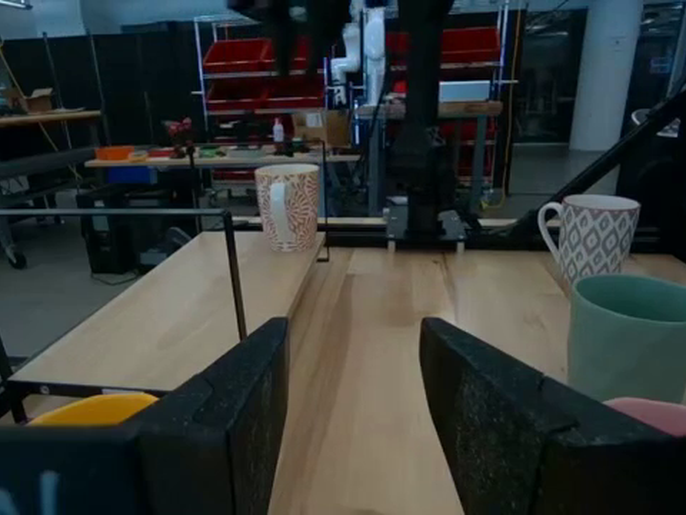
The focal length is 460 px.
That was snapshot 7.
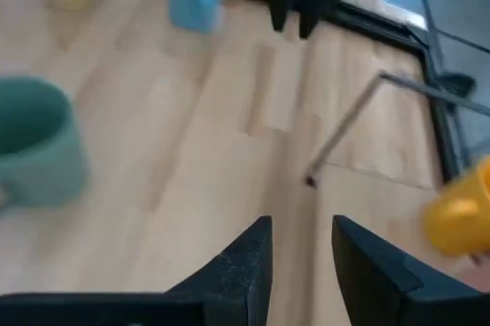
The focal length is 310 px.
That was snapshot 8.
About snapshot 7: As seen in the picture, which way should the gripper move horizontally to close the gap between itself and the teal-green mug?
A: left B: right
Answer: B
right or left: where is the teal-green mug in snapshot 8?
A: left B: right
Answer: A
